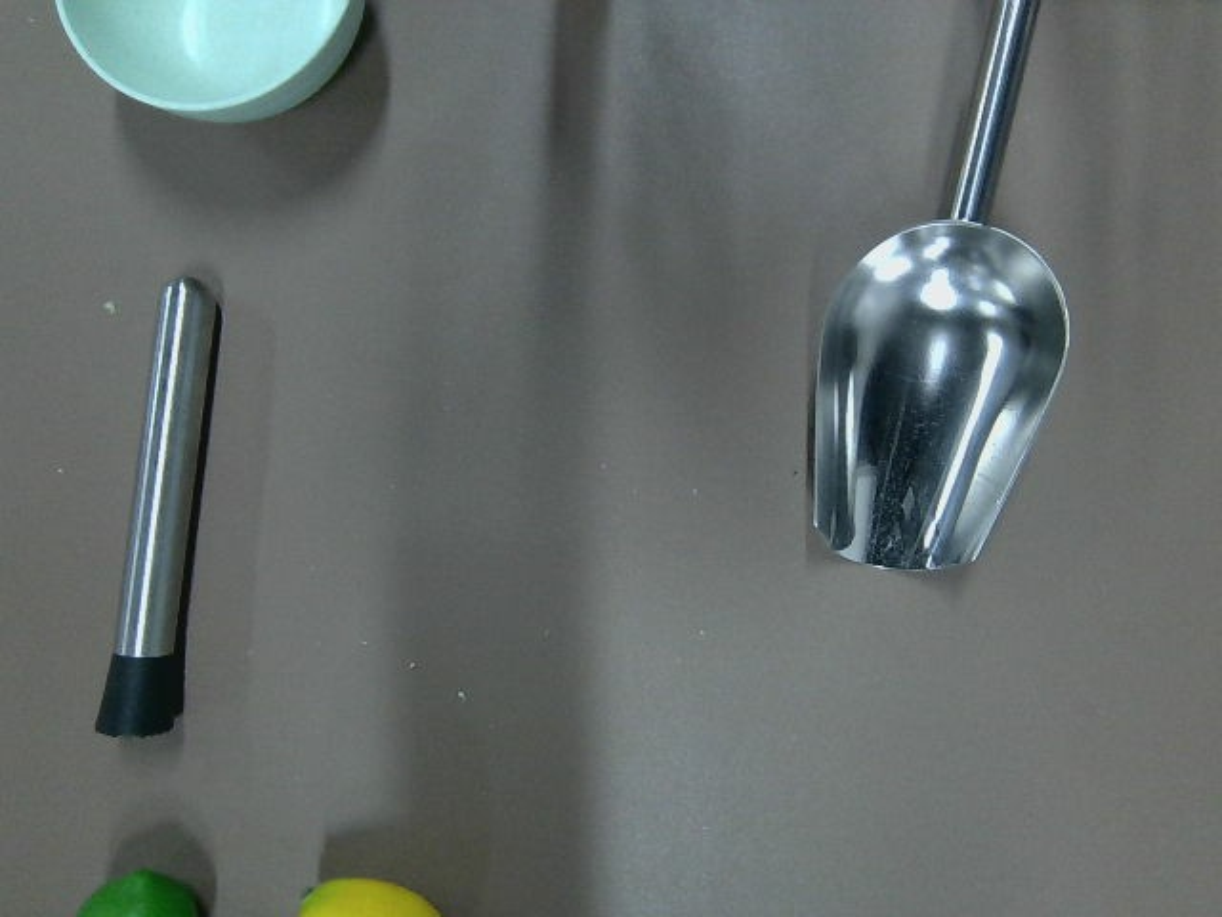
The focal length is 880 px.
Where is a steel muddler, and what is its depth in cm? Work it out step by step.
Pixel: (153, 509)
Endpoints: (136, 736), (205, 287)
Apparent size = sqrt((205 - 136)^2 + (736 - 287)^2) = 454 px
True size: about 20.4 cm
Distance from the camera = focal length * true size / apparent size = 880 * 20.4 / 454 = 39.5 cm
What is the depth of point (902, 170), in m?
0.396
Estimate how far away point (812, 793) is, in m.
0.390
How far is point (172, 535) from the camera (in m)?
0.400
